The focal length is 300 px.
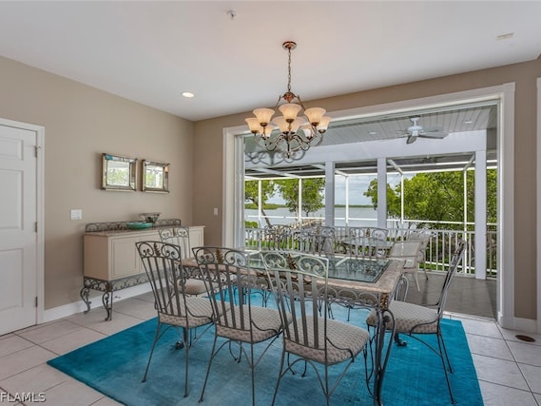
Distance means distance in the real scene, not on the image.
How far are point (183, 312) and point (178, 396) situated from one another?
0.56 meters

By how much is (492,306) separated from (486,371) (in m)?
1.81

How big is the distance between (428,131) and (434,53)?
250 centimetres

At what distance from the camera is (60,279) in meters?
3.61

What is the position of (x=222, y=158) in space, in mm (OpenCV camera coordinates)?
(-798, -756, 5044)

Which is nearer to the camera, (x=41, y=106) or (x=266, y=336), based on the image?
(x=266, y=336)

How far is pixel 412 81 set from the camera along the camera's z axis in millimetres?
3536

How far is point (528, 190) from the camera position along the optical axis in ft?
9.86

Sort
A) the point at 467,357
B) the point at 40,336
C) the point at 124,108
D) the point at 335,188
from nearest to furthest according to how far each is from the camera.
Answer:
the point at 467,357 < the point at 40,336 < the point at 124,108 < the point at 335,188

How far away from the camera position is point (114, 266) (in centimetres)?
360

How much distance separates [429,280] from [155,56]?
5.31m

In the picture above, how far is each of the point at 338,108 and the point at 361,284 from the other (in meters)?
2.77

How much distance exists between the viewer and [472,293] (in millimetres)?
4299

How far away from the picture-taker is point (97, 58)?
314 centimetres

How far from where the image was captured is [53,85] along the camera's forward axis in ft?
11.7

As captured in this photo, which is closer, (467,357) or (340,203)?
(467,357)

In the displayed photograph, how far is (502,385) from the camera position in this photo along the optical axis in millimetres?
2131

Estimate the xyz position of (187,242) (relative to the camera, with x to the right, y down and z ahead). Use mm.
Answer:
(-1243, 601, 4527)

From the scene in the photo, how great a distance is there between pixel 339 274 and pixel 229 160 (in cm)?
326

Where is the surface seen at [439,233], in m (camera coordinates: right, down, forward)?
(3.48, 0.62, 5.96)

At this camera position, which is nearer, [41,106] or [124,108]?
[41,106]

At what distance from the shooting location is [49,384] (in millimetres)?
2272

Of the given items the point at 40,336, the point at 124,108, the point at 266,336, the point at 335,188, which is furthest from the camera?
the point at 335,188
